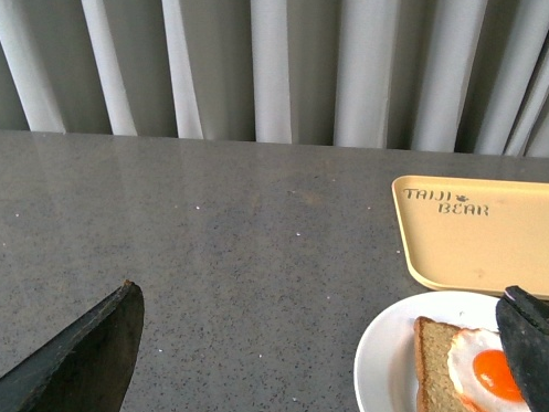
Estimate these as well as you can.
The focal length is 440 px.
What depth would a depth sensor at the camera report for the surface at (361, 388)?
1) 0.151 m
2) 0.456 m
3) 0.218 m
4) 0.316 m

4) 0.316 m

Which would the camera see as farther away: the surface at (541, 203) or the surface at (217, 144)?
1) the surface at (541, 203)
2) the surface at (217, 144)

2) the surface at (217, 144)

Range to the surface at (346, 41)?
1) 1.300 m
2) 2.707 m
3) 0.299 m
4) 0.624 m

4) 0.624 m

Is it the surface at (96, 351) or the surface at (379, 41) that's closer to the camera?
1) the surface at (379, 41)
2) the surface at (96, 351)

2) the surface at (96, 351)

